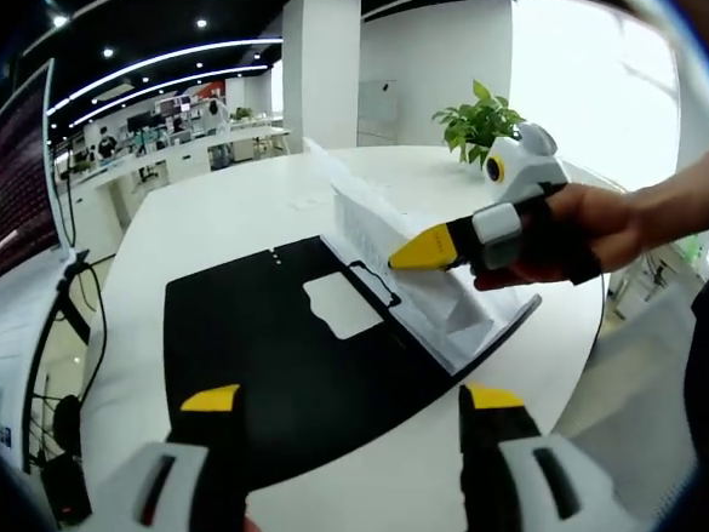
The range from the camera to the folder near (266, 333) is 0.26 meters.
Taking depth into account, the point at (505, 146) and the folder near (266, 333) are 0.30 meters apart.
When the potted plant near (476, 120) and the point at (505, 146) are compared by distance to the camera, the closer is the point at (505, 146).
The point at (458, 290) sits 0.19 meters from the camera.
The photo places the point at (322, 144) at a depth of 2.74 meters.
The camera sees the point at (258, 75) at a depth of 5.24 meters.
